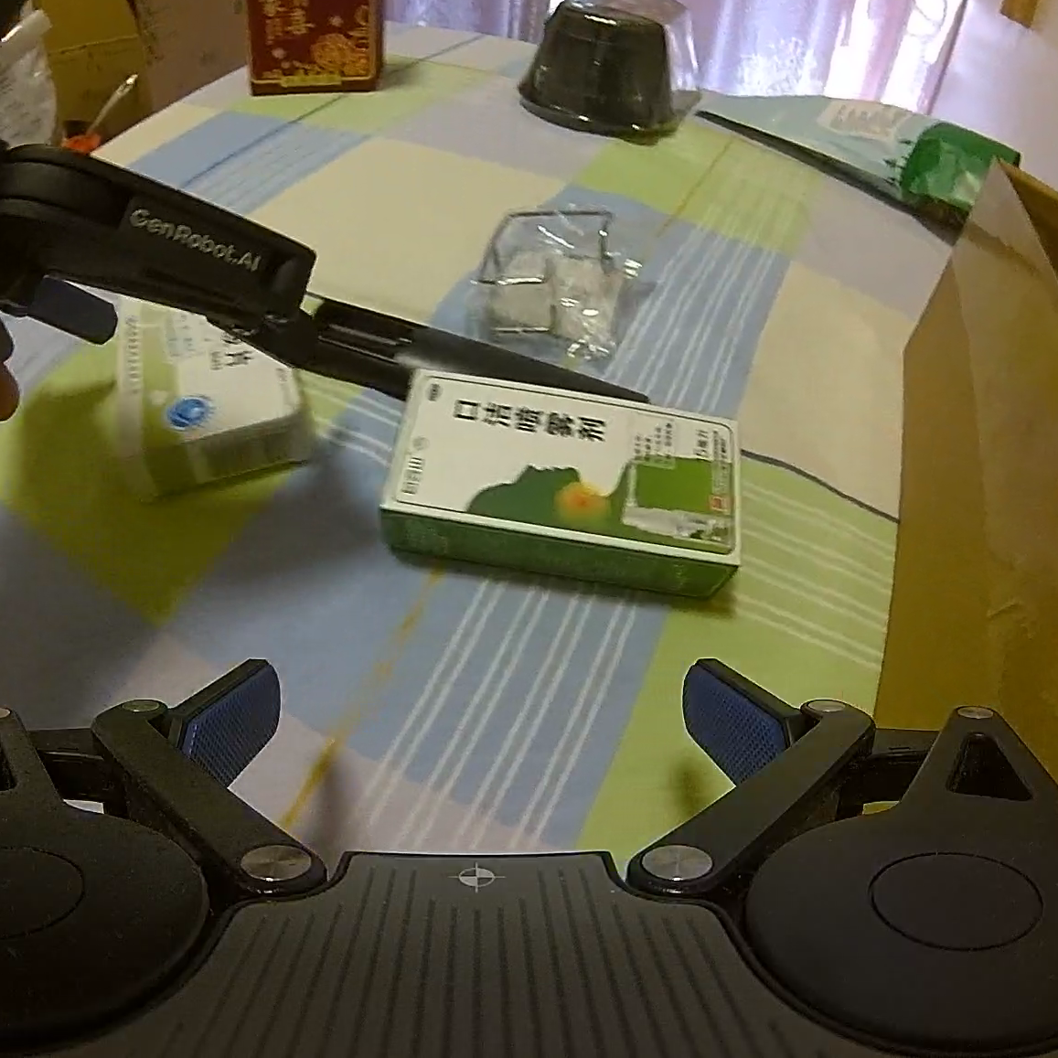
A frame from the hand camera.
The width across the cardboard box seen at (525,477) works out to 6.0 cm.
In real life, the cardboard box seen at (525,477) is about 11.1 cm long.
